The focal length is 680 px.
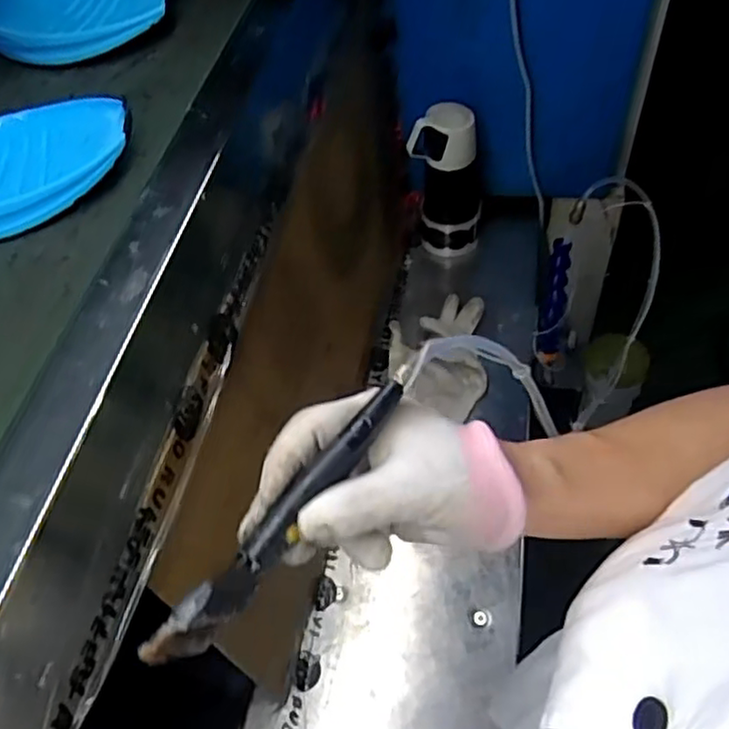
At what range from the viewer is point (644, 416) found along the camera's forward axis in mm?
398

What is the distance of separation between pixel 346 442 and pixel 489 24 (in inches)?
30.07

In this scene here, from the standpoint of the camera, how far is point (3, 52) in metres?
0.540

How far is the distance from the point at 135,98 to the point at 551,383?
585mm

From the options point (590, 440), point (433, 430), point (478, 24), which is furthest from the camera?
point (478, 24)

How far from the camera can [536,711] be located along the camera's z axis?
425mm

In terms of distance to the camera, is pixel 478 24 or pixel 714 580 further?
pixel 478 24

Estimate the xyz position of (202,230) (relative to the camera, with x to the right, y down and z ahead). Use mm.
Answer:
(-307, -254, 1279)

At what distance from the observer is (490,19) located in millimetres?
868

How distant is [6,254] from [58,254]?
0.116 ft

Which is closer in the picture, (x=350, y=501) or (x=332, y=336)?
(x=350, y=501)

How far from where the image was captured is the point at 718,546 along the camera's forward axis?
276mm

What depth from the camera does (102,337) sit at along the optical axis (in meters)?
0.354

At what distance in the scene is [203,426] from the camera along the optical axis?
43.7 centimetres

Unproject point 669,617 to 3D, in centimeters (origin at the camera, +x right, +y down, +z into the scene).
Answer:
(12.4, 10.3, 27.9)

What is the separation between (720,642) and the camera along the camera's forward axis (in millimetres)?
253

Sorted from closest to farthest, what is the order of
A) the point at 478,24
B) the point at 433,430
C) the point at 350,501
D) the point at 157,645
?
the point at 157,645 < the point at 350,501 < the point at 433,430 < the point at 478,24

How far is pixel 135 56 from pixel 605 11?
2.029 feet

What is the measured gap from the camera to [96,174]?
1.358 feet

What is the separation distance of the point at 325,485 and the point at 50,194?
259mm

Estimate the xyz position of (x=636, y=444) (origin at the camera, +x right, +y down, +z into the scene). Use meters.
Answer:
(0.146, 0.043, 0.365)

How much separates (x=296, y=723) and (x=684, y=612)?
1.485ft

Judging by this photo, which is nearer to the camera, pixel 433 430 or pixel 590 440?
pixel 433 430
